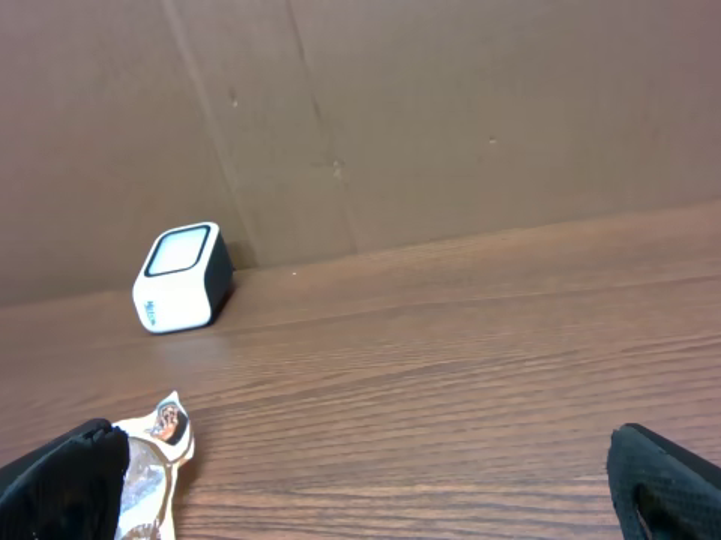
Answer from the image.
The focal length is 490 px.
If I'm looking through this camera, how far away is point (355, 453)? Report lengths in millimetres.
338 mm

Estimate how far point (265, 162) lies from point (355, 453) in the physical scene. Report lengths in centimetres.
41.2 cm

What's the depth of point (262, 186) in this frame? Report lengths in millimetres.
645 mm

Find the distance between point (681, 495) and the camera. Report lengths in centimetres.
7.4 cm

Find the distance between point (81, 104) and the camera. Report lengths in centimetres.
64.7 cm

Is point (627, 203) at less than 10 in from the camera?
Nope

